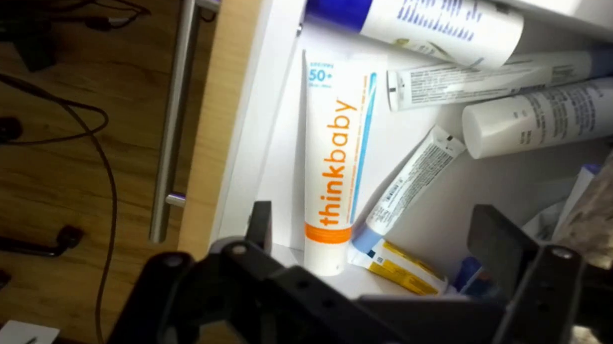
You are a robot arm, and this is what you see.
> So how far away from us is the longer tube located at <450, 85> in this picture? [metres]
~0.244 metres.
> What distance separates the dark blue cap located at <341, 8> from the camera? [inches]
~8.2 inches.
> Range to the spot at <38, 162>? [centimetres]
~108.9 centimetres.
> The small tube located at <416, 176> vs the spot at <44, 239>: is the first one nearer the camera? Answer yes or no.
Yes.
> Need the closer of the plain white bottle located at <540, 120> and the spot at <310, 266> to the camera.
The plain white bottle located at <540, 120>.
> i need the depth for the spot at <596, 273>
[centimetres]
~11.4 centimetres.
